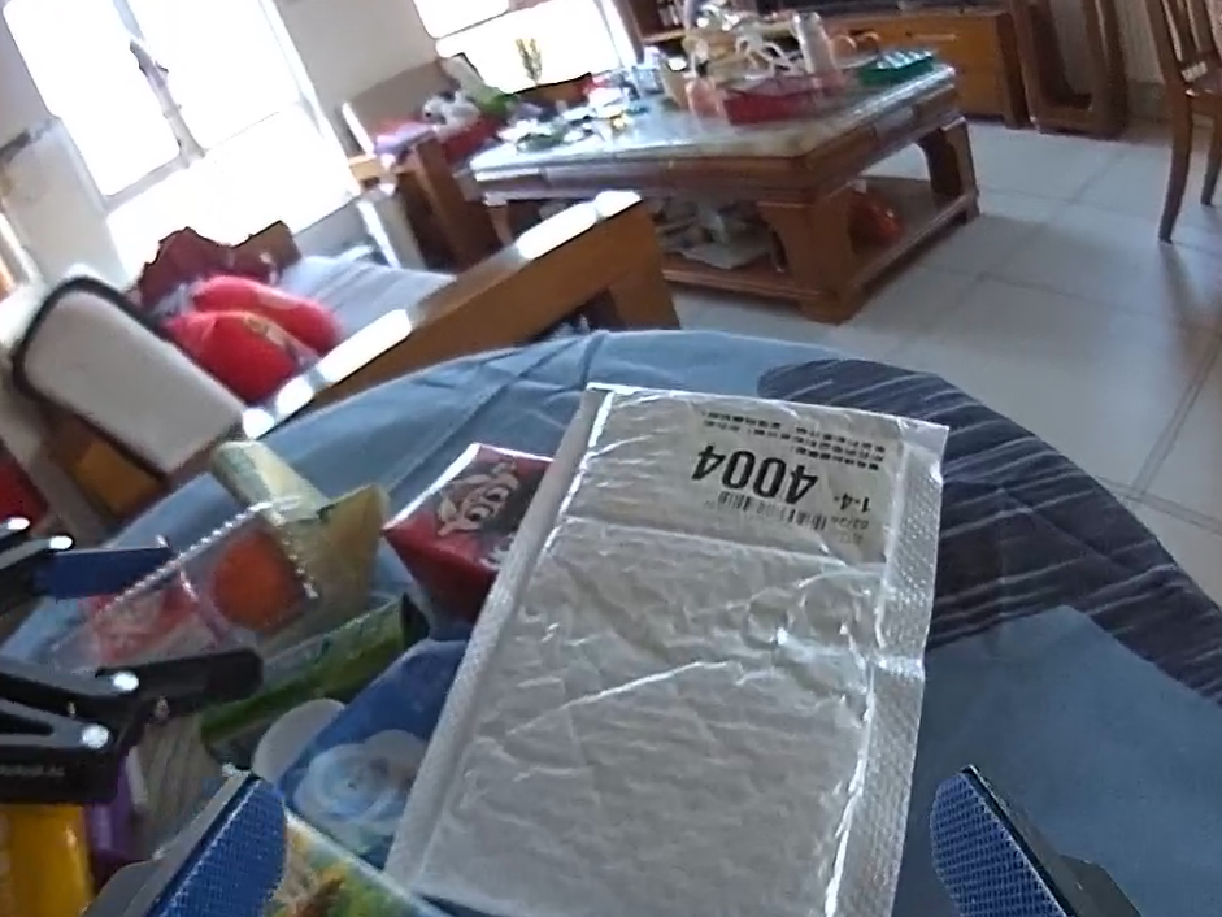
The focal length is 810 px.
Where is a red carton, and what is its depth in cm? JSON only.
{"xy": [455, 531], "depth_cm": 23.8}
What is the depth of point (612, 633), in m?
0.186
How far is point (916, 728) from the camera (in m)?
0.160
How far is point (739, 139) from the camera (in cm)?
164.2
